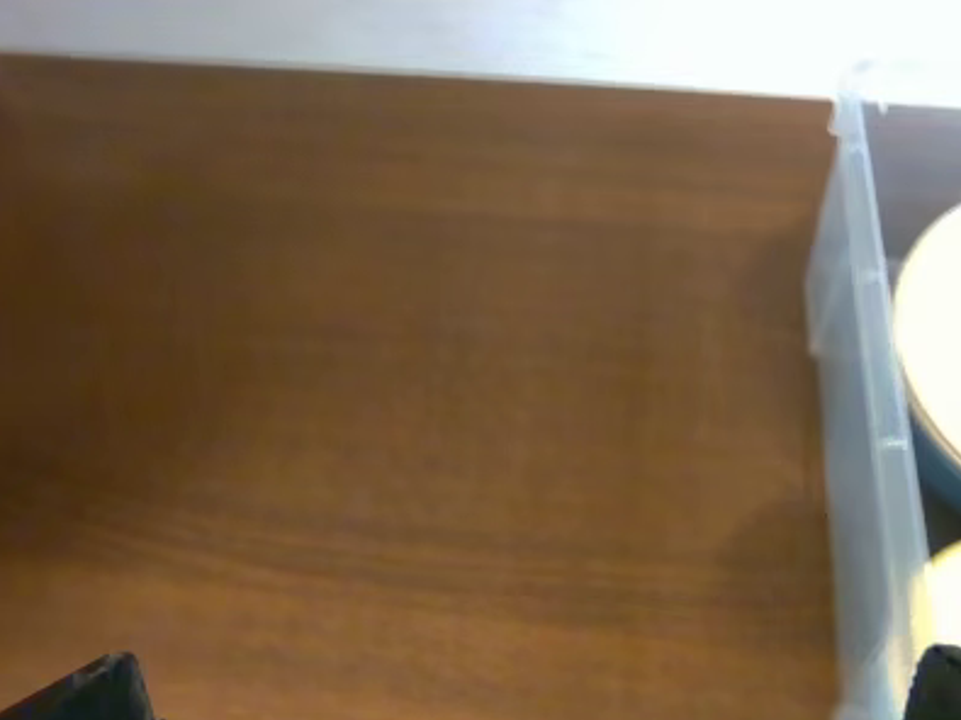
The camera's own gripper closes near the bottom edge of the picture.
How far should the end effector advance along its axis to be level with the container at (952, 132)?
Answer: It's 14.0 in.
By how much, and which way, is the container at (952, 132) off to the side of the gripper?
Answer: Close to 8.3 in right.
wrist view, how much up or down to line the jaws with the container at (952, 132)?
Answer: Around 1.0 in up, I think.
